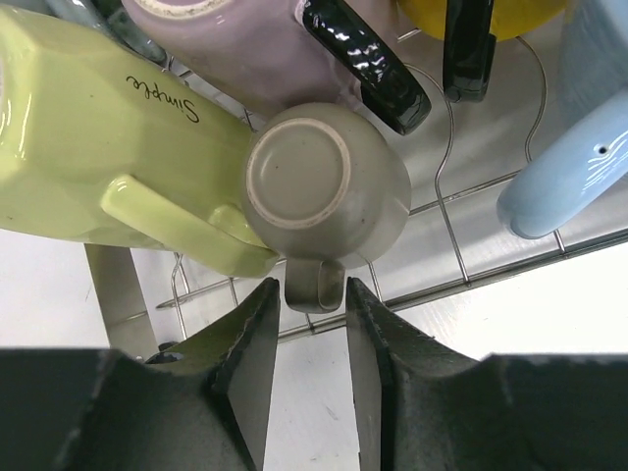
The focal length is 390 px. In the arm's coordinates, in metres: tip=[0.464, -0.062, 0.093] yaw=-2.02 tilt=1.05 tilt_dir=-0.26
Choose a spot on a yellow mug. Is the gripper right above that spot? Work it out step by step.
Yellow mug: at (119, 156)
Where the gripper would land: (314, 285)
Gap right in the picture ≈ -0.044 m
Gap up in the picture ≈ 0.038 m
Picture right, in the arm's axes = (cos(yaw), sin(yaw)) = (cos(-2.02), sin(-2.02)) = (-0.434, -0.901)
Picture up, in the arm's axes = (-sin(yaw), cos(yaw)) = (0.901, -0.434)
Move = gap right · picture right + gap up · picture up = -0.044 · (-0.434, -0.901) + 0.038 · (0.901, -0.434) = (0.053, 0.023) m
Goal = tip + move = (0.464, -0.062) + (0.053, 0.023) = (0.517, -0.039) m
Length of the move = √(0.053² + 0.023²) = 0.058 m
Lined up (within 0.02 m)? 0.058 ≥ 0.02, so no
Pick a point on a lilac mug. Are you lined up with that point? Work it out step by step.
Lilac mug: at (262, 51)
Where the gripper would land: (314, 285)
Gap right in the picture ≈ -0.005 m
Gap up in the picture ≈ 0.075 m
Picture right, in the arm's axes = (cos(yaw), sin(yaw)) = (cos(-2.02), sin(-2.02)) = (-0.434, -0.901)
Picture up, in the arm's axes = (-sin(yaw), cos(yaw)) = (0.901, -0.434)
Move = gap right · picture right + gap up · picture up = -0.005 · (-0.434, -0.901) + 0.075 · (0.901, -0.434) = (0.070, -0.028) m
Goal = tip + move = (0.464, -0.062) + (0.070, -0.028) = (0.534, -0.090) m
Length of the move = √(0.070² + (-0.028)²) = 0.075 m
Lined up (within 0.02 m)? 0.075 ≥ 0.02, so no
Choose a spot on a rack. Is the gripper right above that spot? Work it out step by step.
Rack: at (467, 282)
Where the gripper would land: (314, 285)
Gap right in the picture ≈ 0.058 m
Gap up in the picture ≈ 0.004 m
Picture right, in the arm's axes = (cos(yaw), sin(yaw)) = (cos(-2.02), sin(-2.02)) = (-0.434, -0.901)
Picture up, in the arm's axes = (-sin(yaw), cos(yaw)) = (0.901, -0.434)
Move = gap right · picture right + gap up · picture up = 0.058 · (-0.434, -0.901) + 0.004 · (0.901, -0.434) = (-0.022, -0.054) m
Goal = tip + move = (0.464, -0.062) + (-0.022, -0.054) = (0.442, -0.116) m
Length of the move = √((-0.022)² + (-0.054)²) = 0.058 m
Lined up (within 0.02 m)? 0.058 ≥ 0.02, so no
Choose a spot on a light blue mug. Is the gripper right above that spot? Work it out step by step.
Light blue mug: at (581, 166)
Where the gripper would land: (314, 285)
Gap right in the picture ≈ 0.080 m
Gap up in the picture ≈ 0.027 m
Picture right, in the arm's axes = (cos(yaw), sin(yaw)) = (cos(-2.02), sin(-2.02)) = (-0.434, -0.901)
Picture up, in the arm's axes = (-sin(yaw), cos(yaw)) = (0.901, -0.434)
Move = gap right · picture right + gap up · picture up = 0.080 · (-0.434, -0.901) + 0.027 · (0.901, -0.434) = (-0.010, -0.084) m
Goal = tip + move = (0.464, -0.062) + (-0.010, -0.084) = (0.454, -0.146) m
Length of the move = √((-0.010)² + (-0.084)²) = 0.085 m
Lined up (within 0.02 m)? 0.085 ≥ 0.02, so no
